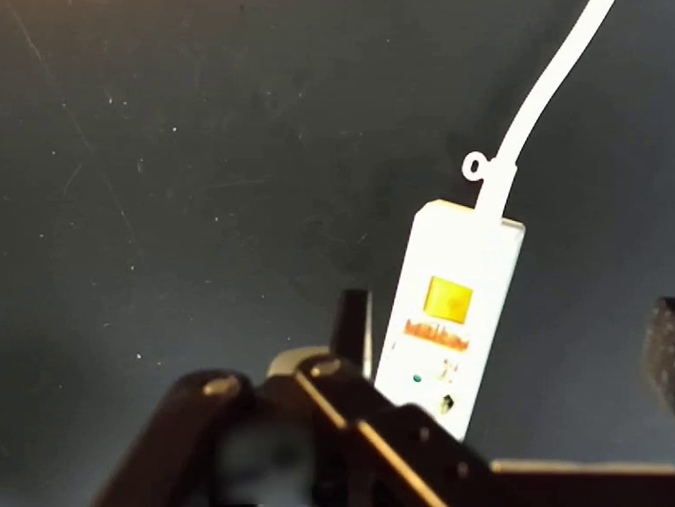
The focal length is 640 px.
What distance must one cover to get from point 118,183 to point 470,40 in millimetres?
231

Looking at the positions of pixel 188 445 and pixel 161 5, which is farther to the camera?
pixel 161 5

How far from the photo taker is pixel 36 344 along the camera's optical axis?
0.47m

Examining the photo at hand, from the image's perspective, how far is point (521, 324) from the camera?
33.4 cm

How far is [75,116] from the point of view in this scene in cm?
41.0

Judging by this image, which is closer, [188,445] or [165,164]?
[188,445]

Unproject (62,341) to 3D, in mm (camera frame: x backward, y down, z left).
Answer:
(-459, 60, 186)

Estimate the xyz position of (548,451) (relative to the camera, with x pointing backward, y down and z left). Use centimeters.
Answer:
(-34.5, 10.9, -11.6)

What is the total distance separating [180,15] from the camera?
0.37 m

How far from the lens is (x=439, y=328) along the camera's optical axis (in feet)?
1.07

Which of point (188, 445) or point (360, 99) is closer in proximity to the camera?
point (188, 445)

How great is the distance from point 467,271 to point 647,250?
88 mm

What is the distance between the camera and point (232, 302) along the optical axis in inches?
15.72

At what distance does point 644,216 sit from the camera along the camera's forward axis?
29.8 centimetres

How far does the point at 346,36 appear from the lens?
0.33 metres

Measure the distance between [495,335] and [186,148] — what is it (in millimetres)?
207

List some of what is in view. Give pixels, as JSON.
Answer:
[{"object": "white cable", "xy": [575, 48]}]
